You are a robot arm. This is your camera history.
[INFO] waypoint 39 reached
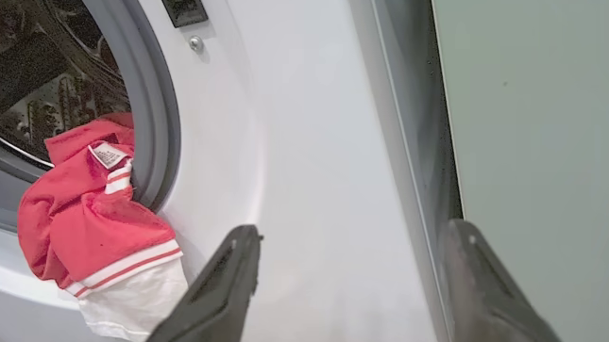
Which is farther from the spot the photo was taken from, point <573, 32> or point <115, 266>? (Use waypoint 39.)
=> point <115, 266>
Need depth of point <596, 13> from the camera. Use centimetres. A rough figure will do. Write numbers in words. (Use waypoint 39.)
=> twenty-one centimetres
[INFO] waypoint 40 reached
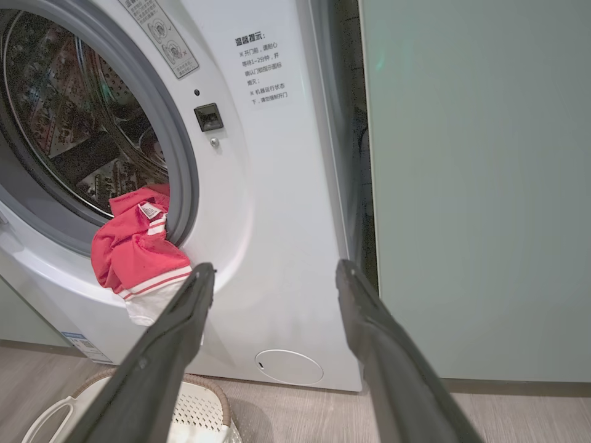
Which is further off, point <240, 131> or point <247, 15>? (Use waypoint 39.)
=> point <240, 131>
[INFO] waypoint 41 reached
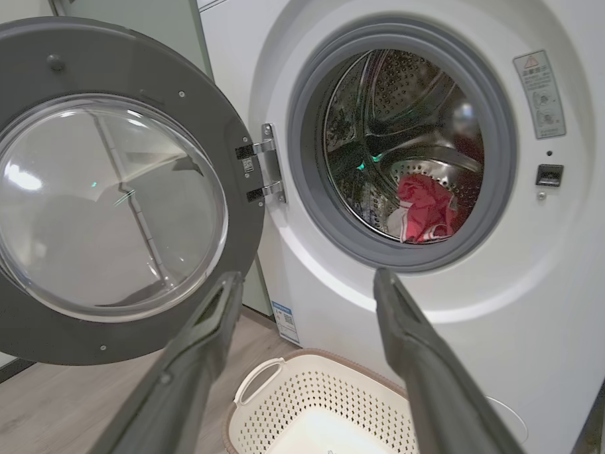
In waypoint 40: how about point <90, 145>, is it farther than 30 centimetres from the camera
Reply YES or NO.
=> YES
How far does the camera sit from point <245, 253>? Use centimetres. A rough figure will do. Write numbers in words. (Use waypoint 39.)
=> nine centimetres
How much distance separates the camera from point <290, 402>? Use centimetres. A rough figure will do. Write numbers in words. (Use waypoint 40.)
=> fifty-two centimetres
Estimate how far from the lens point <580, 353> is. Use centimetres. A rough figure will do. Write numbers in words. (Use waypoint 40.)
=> thirty-six centimetres
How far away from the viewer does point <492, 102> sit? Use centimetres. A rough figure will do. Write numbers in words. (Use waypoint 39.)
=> twenty-five centimetres
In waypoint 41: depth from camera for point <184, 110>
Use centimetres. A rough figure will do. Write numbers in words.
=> forty-four centimetres
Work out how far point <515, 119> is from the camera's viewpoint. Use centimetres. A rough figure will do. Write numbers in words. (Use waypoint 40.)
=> twenty-two centimetres
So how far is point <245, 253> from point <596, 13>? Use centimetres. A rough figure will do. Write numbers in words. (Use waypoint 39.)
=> twenty-one centimetres
